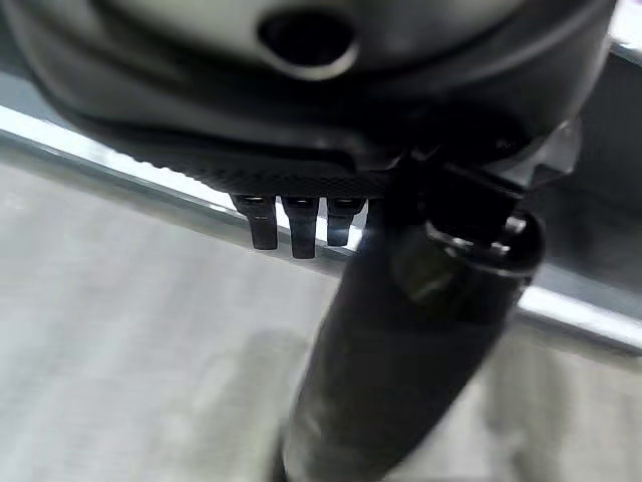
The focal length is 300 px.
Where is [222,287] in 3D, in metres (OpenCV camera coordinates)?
(-0.214, 0.064, 0.576)

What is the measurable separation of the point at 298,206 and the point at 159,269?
0.55 m

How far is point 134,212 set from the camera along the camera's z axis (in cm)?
60.4

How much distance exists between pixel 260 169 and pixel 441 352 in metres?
0.06

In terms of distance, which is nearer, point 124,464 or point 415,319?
point 415,319

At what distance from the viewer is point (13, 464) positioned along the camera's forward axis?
42.0cm

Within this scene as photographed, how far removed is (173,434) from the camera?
0.47 metres

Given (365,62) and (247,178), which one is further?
(247,178)

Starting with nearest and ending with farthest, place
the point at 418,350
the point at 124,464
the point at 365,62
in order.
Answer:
the point at 365,62 < the point at 418,350 < the point at 124,464

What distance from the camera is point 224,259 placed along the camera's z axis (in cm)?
59.9

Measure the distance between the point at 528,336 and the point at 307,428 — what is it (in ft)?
2.32

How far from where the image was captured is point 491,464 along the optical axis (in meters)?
0.54

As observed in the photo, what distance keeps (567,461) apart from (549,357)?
0.18m

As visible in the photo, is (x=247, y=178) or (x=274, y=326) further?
(x=274, y=326)

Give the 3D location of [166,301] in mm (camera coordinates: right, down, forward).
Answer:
(-304, 86, 548)

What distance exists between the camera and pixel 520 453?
1.811 ft

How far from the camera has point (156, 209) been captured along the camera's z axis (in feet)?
2.02

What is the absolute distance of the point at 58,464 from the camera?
1.417 feet

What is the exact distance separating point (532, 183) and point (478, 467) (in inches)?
25.23

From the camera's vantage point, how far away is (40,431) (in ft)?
1.45

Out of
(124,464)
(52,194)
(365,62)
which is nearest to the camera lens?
(365,62)

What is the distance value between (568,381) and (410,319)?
0.77m

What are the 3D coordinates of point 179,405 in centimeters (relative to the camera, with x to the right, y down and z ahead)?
(-25.1, 24.2, 49.0)
